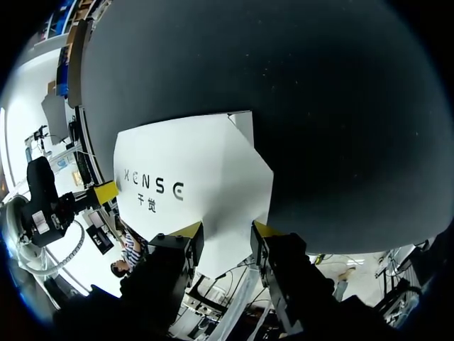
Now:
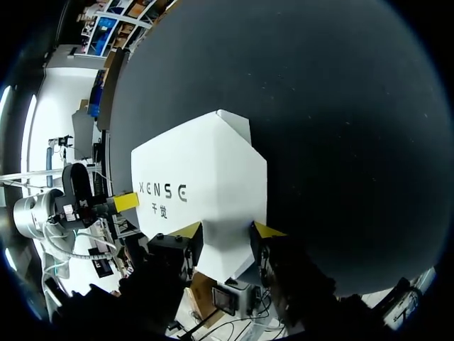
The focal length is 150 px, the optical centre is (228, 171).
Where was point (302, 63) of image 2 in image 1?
[304, 56]
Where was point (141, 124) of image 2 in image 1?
[119, 103]
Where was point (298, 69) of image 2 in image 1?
[299, 62]
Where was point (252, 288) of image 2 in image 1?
hidden
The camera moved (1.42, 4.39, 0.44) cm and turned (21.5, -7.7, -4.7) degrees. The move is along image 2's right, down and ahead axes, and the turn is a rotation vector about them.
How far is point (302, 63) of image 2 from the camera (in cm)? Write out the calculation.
Same point in image 1: (304, 56)
Lens distortion: too large to triangulate
Depth by eye ≈ 9.6 cm
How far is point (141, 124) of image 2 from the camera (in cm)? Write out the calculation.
Same point in image 1: (119, 103)
Lens distortion: too large to triangulate
Depth by eye ≈ 27.5 cm
